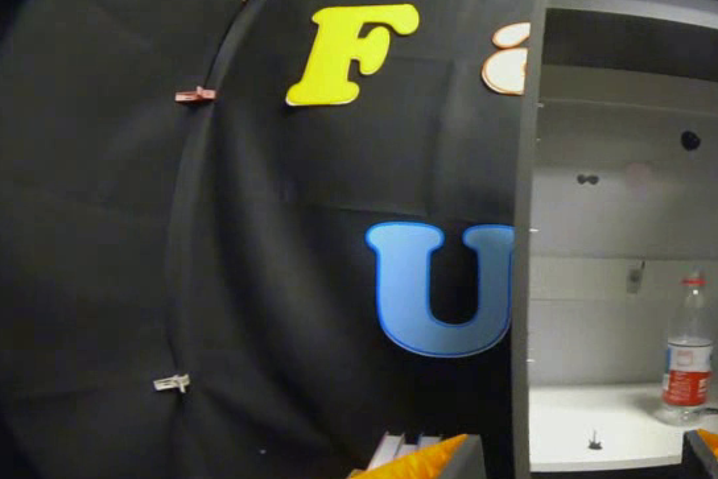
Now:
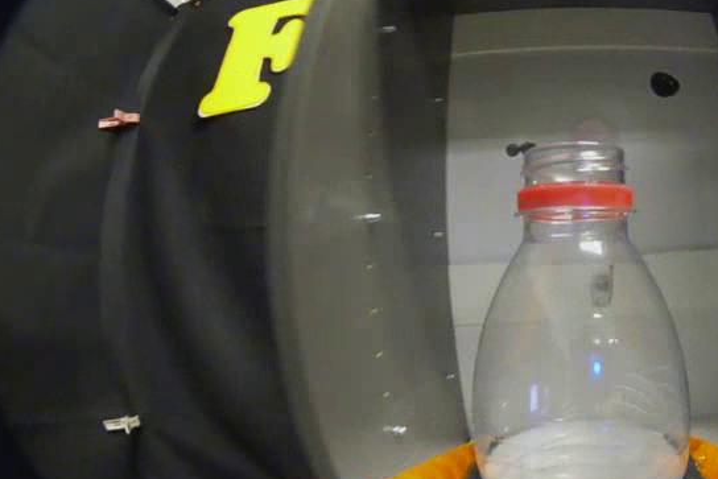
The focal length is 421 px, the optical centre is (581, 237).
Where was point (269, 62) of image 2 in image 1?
[358, 64]
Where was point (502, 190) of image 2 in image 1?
[570, 206]
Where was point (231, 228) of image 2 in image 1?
[318, 208]
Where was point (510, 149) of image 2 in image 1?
[579, 178]
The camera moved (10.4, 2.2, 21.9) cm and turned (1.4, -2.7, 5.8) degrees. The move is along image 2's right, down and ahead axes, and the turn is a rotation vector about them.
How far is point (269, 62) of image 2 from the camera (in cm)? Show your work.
Match in image 1: (358, 64)
Lens distortion: too large to triangulate
Estimated depth ≈ 58.9 cm
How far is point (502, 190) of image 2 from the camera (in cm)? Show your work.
Match in image 1: (570, 206)
Lens distortion: too large to triangulate
Estimated depth ≈ 46.9 cm
